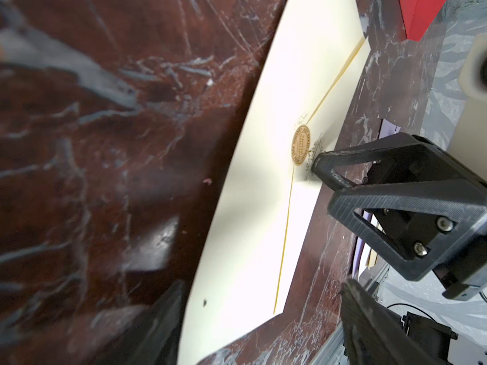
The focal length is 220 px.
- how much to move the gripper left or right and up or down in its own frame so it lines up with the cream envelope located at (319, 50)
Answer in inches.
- The gripper should go 1.4 inches to the right and 3.3 inches up.
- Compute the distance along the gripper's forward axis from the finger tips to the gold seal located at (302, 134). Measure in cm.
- 7.6 centimeters.
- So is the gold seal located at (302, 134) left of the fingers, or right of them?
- Right, I think.
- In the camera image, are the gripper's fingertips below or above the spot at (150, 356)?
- The gripper's fingertips appear above the spot at (150, 356) in the camera image.
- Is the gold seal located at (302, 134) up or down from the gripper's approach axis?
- For pointing at the gold seal located at (302, 134), the required vertical shift in the gripper frame is up.
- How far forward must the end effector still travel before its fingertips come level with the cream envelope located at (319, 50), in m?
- Something like 0.094 meters.
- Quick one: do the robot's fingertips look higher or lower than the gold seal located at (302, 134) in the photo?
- The robot's fingertips are lower in the photo.
